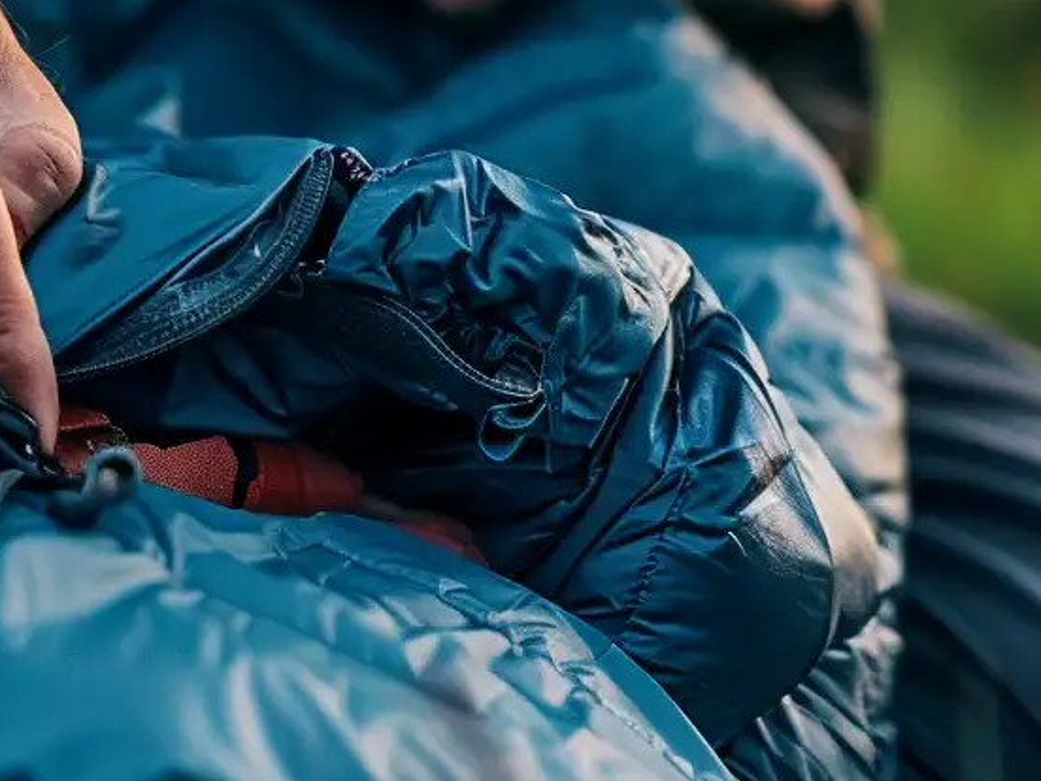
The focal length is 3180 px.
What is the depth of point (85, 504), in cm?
73.4
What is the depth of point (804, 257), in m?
1.024
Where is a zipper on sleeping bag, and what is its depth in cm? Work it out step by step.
Position in the image: (227, 278)
Endpoints: (61, 380), (370, 166)
Size in pixels = √((370 - 61)² + (380 - 166)²) = 376 px
Physical size ≈ 9.4 cm
Distance = focal length · physical size / size in pixels = 3180 · 9.4 / 376 = 79.5 cm
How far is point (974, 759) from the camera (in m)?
0.984
